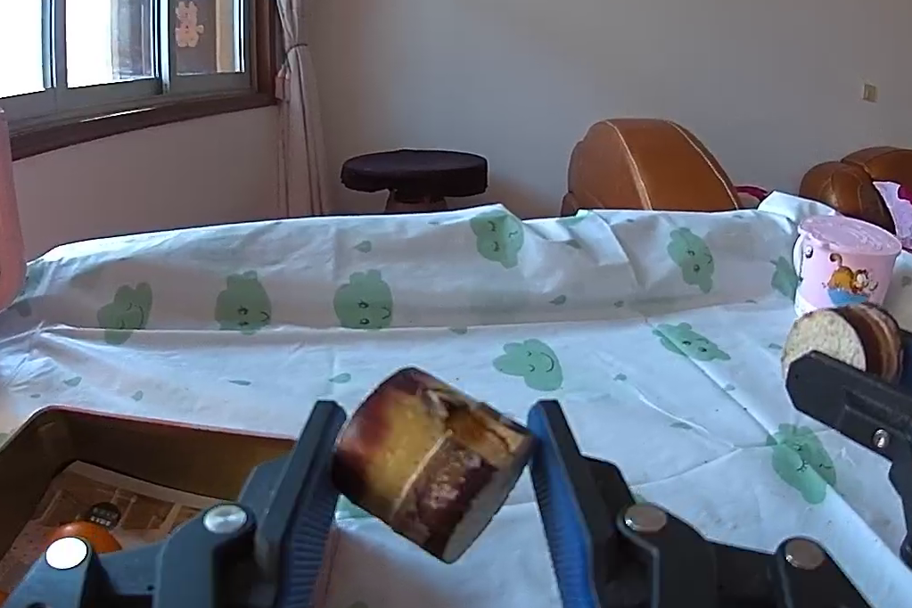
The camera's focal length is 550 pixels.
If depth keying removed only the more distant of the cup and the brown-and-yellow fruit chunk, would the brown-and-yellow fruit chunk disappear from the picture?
No.
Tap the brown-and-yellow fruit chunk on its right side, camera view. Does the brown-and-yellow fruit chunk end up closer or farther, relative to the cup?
Farther.
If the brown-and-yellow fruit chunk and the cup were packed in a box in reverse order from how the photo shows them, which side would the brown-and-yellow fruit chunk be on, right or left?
Right.
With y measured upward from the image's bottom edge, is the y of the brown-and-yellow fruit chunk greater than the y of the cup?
No.
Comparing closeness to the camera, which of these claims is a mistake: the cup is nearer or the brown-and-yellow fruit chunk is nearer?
The cup is nearer.
